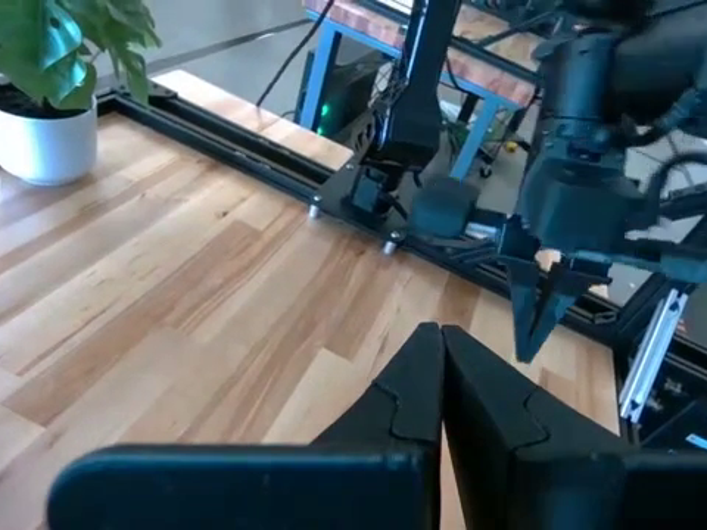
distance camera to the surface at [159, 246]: 0.51m
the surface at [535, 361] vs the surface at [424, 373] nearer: The surface at [424, 373]
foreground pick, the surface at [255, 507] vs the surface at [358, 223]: The surface at [255, 507]
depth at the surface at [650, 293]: 0.52m
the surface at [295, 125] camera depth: 0.78m
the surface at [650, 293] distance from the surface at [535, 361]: 0.16m
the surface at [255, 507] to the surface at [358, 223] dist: 0.57m
